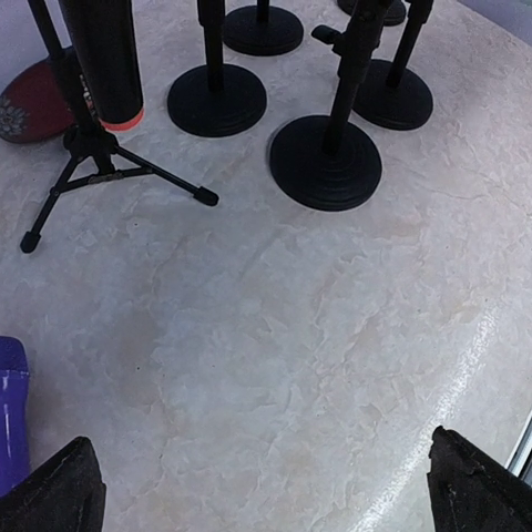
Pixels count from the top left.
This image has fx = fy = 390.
If the tripod at (88, 139) slid sideways at a constant speed, which way, left or right, would get it out of the photo sooner? left
Which side of the tripod at (88, 139) do I put my fingers on to slide it farther from the gripper, right or left, in the camera view? right
